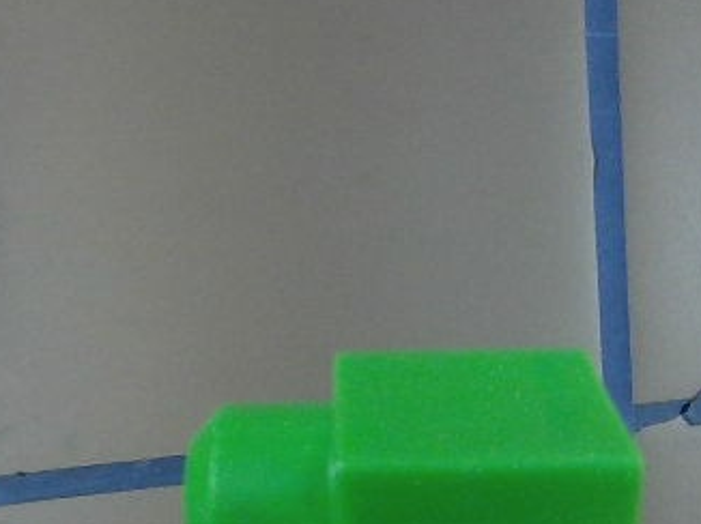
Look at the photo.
(1) distance camera pixel x=13, y=54
Tell me briefly.
Solution: Maybe 11.2 inches.
(2) Estimate the distance between the camera and pixel x=192, y=492. Answer in a sentence.
Solution: That's 5.4 inches.
(3) Seen from the camera, which is farther off, pixel x=585, y=514 or pixel x=676, y=271? Answer in a sentence.
Solution: Pixel x=676, y=271 is more distant.
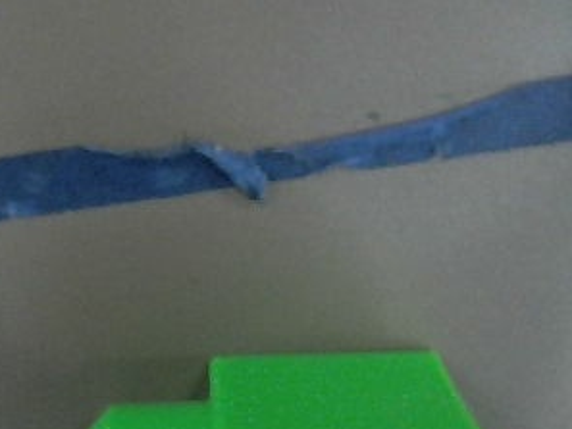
(4) distance camera pixel x=322, y=83
Tell me briefly.
Solution: Maybe 5.3 inches.
(5) Estimate the distance between the camera and pixel x=476, y=97. Answer in a sentence.
Solution: That's 5.5 inches.
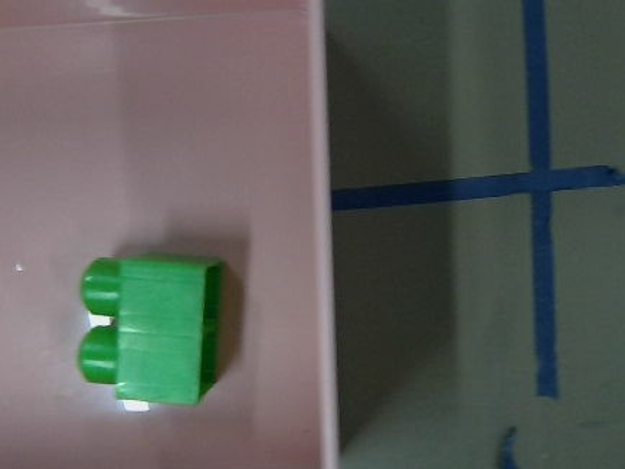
(6) distance camera pixel x=601, y=153
Tell me briefly.
Solution: Maybe 12.0 inches.
(7) Estimate the distance between the camera and pixel x=62, y=363. Answer in a sentence.
Solution: That's 13.4 inches.
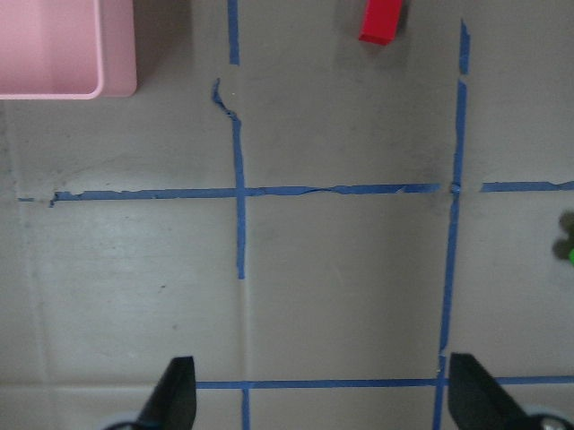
(8) distance camera pixel x=370, y=128
Tell me briefly.
Solution: Maybe 17.7 inches.
(9) Estimate the distance between the camera and pixel x=446, y=330. Answer in a sentence.
Solution: That's 19.6 inches.
